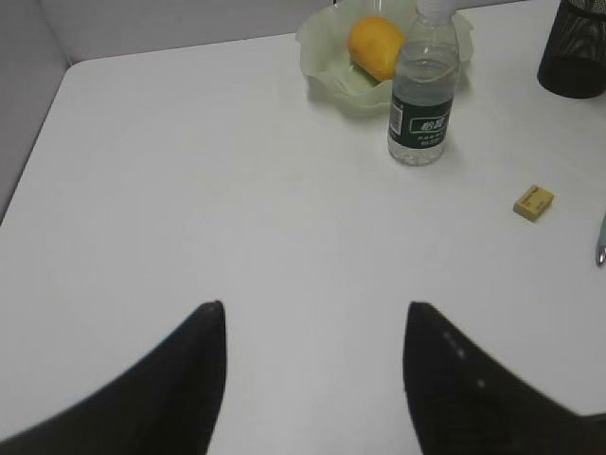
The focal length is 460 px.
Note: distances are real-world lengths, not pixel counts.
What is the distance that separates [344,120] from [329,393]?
12.41 inches

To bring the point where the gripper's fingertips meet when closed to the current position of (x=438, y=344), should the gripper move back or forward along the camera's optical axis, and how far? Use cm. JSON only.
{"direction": "back", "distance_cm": 2.6}

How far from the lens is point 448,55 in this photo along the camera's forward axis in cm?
40.5

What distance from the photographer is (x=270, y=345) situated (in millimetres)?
369

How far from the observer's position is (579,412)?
0.32 metres

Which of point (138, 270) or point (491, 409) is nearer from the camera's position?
point (491, 409)

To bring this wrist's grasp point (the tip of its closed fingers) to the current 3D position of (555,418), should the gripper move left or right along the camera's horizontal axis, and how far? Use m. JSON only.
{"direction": "right", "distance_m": 0.035}

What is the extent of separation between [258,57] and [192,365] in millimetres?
611

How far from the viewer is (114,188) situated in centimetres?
50.1

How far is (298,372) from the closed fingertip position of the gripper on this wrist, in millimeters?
249

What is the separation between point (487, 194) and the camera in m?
0.45

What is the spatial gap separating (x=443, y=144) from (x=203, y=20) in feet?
1.27

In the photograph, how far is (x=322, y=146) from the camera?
1.701 feet

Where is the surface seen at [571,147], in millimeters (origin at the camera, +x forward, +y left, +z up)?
(486, -277, 66)

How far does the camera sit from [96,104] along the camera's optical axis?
23.82 inches

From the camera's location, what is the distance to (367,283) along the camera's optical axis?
39.8 cm

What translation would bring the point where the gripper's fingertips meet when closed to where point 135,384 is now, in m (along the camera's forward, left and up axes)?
(-0.040, 0.031, 0.006)

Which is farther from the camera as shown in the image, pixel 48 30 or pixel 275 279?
pixel 48 30

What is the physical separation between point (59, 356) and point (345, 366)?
22.9 centimetres

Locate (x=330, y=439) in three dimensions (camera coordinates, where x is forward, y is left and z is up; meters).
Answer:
(0.321, -0.019, -0.156)

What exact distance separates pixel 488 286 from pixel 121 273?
12.63 inches

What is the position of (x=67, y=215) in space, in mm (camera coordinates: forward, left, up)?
(479, 240, -4)

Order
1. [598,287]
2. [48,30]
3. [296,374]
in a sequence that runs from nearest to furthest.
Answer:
[296,374] → [598,287] → [48,30]

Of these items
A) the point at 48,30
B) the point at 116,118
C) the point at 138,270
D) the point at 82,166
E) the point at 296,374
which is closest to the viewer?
the point at 296,374

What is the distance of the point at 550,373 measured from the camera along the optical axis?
1.111ft

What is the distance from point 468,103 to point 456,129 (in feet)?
0.16

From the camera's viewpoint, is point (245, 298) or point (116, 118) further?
point (116, 118)
